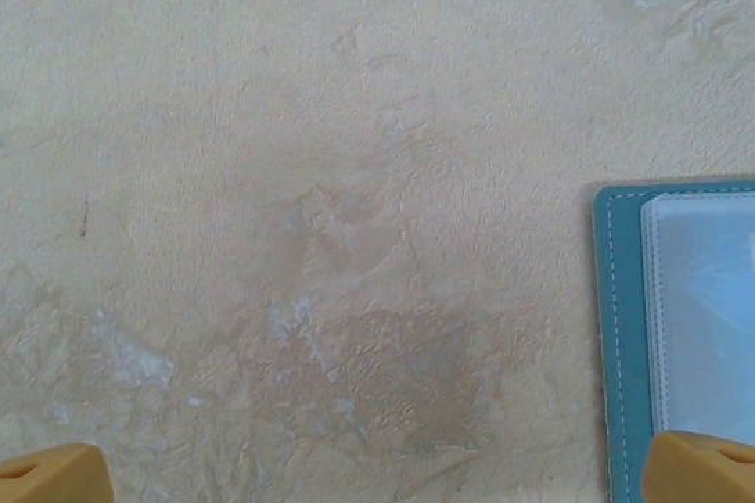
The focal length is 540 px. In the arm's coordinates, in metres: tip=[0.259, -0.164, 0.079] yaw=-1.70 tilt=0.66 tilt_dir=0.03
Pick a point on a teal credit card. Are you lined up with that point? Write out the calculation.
Teal credit card: at (705, 263)
Spot straight below the gripper: (397, 426)
Error right in the image ≈ 0.084 m
Error up in the image ≈ 0.043 m
Image right, in the arm's axes = (cos(yaw), sin(yaw)) = (cos(-1.70), sin(-1.70)) = (-0.129, -0.992)
Image up, in the arm's axes = (-sin(yaw), cos(yaw)) = (0.992, -0.129)
Move = error right × image right + error up × image up = 0.084 × (-0.129, -0.992) + 0.043 × (0.992, -0.129) = (0.032, -0.089) m
New position = tip + move = (0.259, -0.164) + (0.032, -0.089) = (0.291, -0.253) m
Length of the move = √(0.032² + (-0.089)²) = 0.095 m
Lined up (within 0.02 m)? 0.095 ≥ 0.02, so no
